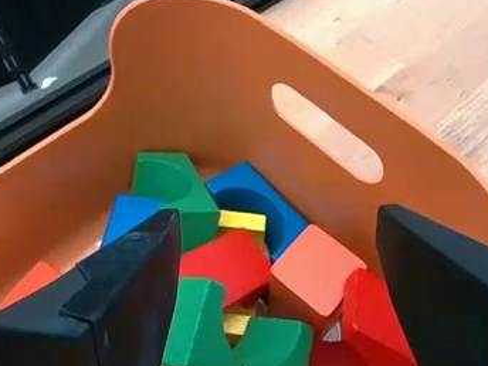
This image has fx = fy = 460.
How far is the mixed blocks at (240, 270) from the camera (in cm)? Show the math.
Physical size ≈ 3.4 cm
Opposite edges: (202, 245), (267, 287)
Size in the image = √((267 − 202)² + (287 − 245)²) = 77 px
Depth = focal length × physical size / size in the image = 460 × 3.4 / 77 = 20.3 cm
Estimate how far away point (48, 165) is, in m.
0.217
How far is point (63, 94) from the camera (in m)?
0.298
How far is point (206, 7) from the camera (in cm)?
19.6
